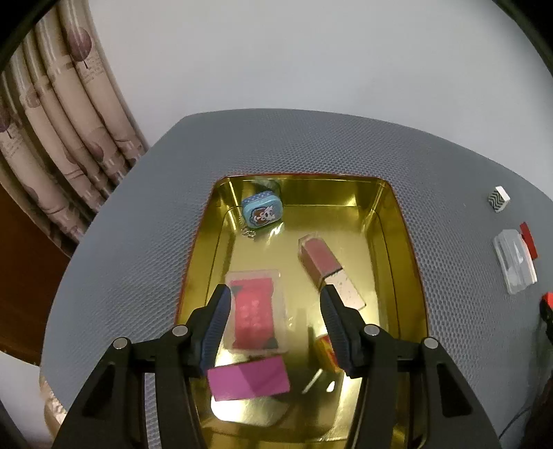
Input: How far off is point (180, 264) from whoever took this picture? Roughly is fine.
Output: Looks like 21 centimeters.
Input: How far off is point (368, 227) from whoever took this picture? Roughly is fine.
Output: Looks like 21 centimeters.
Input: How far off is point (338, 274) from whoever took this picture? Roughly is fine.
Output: Looks like 16 centimeters.
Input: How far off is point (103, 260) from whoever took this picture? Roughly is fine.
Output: Looks like 23 centimeters.
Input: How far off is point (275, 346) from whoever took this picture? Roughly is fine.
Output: Looks like 14 centimeters.
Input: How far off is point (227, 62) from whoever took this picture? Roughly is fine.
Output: Looks like 32 centimeters.
